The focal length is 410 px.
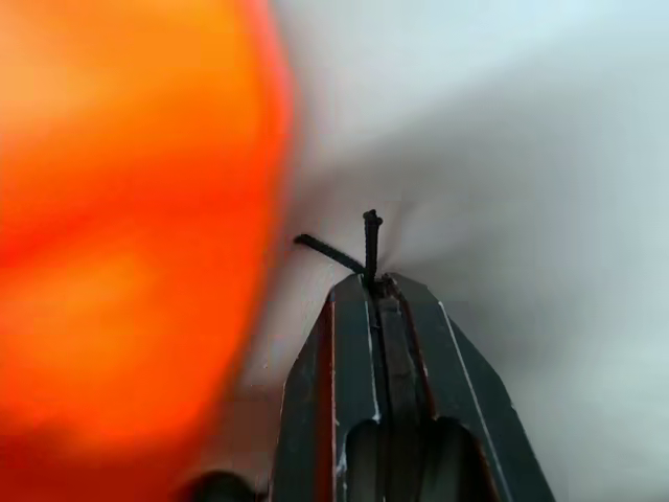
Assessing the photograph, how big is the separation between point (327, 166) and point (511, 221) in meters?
0.043

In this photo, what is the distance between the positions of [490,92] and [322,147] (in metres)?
0.039

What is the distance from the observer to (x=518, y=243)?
0.091 meters

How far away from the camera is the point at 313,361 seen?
6.7 centimetres

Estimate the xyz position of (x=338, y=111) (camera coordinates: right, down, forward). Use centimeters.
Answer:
(0.2, -3.2, 9.4)

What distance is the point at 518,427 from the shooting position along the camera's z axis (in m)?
0.057

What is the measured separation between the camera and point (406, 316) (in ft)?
0.233

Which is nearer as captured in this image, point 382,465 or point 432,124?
point 382,465

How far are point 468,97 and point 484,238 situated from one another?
31mm

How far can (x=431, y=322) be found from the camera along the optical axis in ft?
0.225

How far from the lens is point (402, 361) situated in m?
0.064

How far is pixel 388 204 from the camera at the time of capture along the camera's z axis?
0.095 meters

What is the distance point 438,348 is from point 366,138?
0.168 feet

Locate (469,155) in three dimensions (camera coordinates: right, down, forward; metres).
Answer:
(0.031, -0.021, 0.092)

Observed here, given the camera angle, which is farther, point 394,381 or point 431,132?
point 431,132

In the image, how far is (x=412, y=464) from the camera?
0.061 m

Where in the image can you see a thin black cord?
(371, 245)
